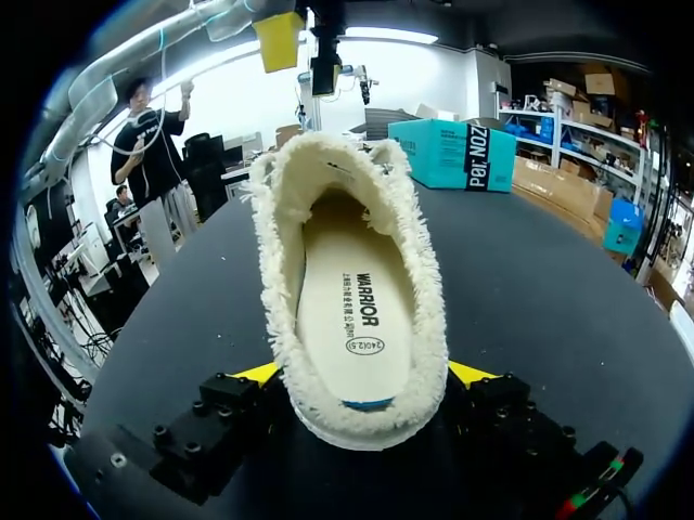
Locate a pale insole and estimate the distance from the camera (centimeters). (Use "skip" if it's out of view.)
352,314, 10 centimetres
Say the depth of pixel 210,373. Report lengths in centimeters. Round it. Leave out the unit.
11
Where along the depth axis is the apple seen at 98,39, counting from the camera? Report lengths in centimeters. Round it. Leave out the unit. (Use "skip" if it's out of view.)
skip
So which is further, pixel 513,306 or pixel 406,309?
pixel 513,306
